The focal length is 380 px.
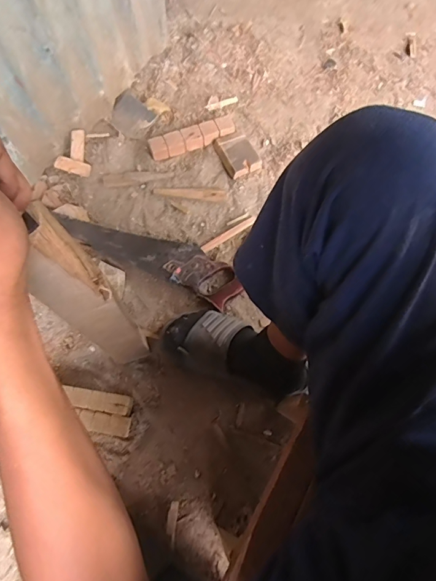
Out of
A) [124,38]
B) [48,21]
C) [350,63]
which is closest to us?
[48,21]

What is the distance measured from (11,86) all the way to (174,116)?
1.089ft

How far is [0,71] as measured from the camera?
62.0 centimetres

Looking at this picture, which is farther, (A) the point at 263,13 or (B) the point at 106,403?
(A) the point at 263,13

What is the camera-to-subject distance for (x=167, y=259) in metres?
0.723

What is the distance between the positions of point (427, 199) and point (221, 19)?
3.241 ft

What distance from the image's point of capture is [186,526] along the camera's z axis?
0.569 m

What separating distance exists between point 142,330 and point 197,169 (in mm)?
371

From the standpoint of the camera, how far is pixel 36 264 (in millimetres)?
273

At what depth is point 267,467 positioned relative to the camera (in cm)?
60.7

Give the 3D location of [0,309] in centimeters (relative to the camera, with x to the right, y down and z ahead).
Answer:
(-11.6, 1.0, 20.3)

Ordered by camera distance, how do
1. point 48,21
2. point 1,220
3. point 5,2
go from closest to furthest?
point 1,220 < point 5,2 < point 48,21

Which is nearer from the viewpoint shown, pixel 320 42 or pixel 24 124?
pixel 24 124

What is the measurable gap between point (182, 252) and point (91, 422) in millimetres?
337

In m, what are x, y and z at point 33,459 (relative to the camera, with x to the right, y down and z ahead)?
(-0.106, 0.097, 0.216)

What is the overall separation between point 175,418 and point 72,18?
27.90 inches

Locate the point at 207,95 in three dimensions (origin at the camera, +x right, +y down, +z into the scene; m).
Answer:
(-0.025, -0.453, 0.900)

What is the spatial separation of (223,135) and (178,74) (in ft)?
0.703

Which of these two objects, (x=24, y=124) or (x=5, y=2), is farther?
(x=24, y=124)

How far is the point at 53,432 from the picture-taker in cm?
22.2

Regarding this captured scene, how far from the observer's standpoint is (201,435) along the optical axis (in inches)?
24.53

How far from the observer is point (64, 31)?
67.2 cm

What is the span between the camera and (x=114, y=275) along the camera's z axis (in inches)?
28.51
